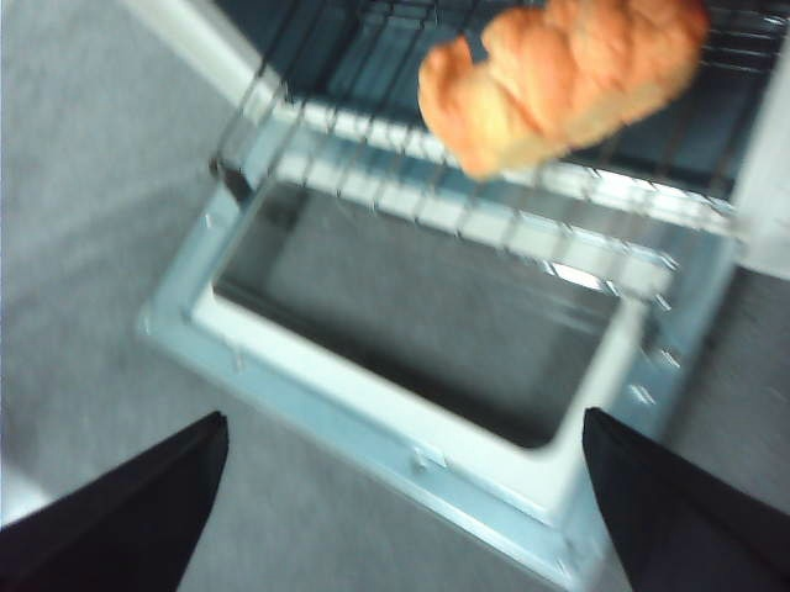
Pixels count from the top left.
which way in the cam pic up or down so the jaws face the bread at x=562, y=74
up
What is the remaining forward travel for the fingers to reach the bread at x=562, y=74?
10.8 centimetres
